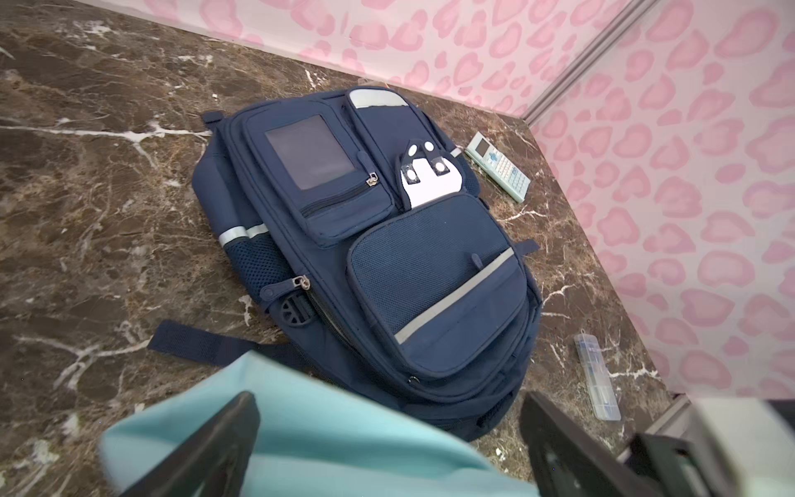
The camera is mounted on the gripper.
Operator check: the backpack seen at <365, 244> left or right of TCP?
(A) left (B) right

(A) left

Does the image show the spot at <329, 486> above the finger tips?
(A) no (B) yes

(A) no

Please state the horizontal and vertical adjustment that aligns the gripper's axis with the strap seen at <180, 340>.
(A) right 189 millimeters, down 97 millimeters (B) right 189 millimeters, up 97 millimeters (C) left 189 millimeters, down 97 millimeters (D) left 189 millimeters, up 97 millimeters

(C) left 189 millimeters, down 97 millimeters

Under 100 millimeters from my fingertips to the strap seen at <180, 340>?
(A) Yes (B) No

(B) No

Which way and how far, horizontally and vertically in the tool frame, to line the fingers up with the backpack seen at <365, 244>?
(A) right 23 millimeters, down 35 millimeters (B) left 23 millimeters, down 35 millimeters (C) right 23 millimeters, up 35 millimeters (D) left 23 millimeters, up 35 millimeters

(B) left 23 millimeters, down 35 millimeters

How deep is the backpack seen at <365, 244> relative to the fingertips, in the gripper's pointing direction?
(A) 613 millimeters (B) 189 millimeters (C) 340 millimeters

(B) 189 millimeters

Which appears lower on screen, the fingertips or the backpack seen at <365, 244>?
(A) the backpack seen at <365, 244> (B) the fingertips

(B) the fingertips

